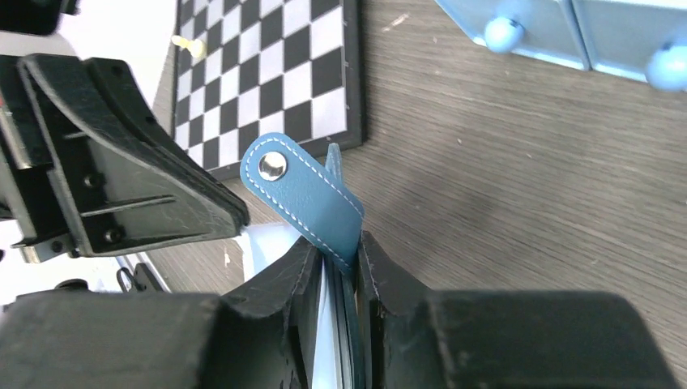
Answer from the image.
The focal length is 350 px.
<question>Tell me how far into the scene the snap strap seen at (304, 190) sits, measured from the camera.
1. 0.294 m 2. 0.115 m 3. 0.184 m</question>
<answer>2</answer>
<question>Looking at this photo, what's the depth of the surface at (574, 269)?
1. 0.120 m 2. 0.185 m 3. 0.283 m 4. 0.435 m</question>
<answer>2</answer>
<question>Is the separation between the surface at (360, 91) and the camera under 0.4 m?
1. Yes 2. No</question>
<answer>1</answer>
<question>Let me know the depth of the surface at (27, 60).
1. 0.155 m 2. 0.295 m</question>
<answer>1</answer>
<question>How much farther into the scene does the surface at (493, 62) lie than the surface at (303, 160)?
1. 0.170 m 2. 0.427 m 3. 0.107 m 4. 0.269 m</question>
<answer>3</answer>
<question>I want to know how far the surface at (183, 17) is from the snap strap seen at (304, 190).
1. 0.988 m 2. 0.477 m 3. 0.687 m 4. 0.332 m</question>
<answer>2</answer>
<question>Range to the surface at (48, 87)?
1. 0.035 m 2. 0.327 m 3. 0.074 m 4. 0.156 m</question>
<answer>4</answer>
